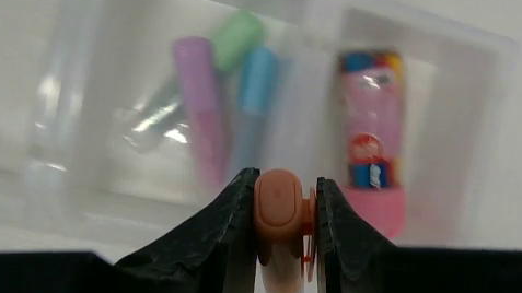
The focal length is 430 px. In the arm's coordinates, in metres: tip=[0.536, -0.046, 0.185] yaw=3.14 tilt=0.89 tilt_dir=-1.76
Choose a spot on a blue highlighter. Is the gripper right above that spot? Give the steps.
Blue highlighter: pixel (258, 77)
Going straight down, the gripper lands at: (289, 184)
Gap right in the image: about 0.005 m (measured parallel to the ground, though from here the point appears left of the landing spot)
Gap up in the image: about 0.053 m
Image right, in the arm's axes = (cos(yaw), sin(yaw)) = (cos(3.14), sin(3.14)) = (-1.000, 0.002)
Image up, in the arm's axes = (-sin(yaw), cos(yaw)) = (-0.002, -1.000)
Move = gap right * image right + gap up * image up = 0.005 * (-1.000, 0.002) + 0.053 * (-0.002, -1.000) = (-0.005, -0.053) m
Goal = tip + move = (0.536, -0.046) + (-0.005, -0.053) = (0.531, -0.099) m
Length of the move = sqrt((-0.005)^2 + (-0.053)^2) = 0.053 m
Lined up (within 0.02 m)? 0.053 >= 0.02, so no
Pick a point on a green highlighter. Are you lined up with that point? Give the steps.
Green highlighter: pixel (242, 31)
Going straight down, the gripper lands at: (289, 184)
Gap right in the image: about -0.005 m
Gap up in the image: about 0.085 m
Image right, in the arm's axes = (cos(yaw), sin(yaw)) = (cos(3.14), sin(3.14)) = (-1.000, 0.002)
Image up, in the arm's axes = (-sin(yaw), cos(yaw)) = (-0.002, -1.000)
Move = gap right * image right + gap up * image up = -0.005 * (-1.000, 0.002) + 0.085 * (-0.002, -1.000) = (0.005, -0.085) m
Goal = tip + move = (0.536, -0.046) + (0.005, -0.085) = (0.541, -0.131) m
Length of the move = sqrt(0.005^2 + (-0.085)^2) = 0.085 m
Lined up (within 0.02 m)? 0.085 >= 0.02, so no
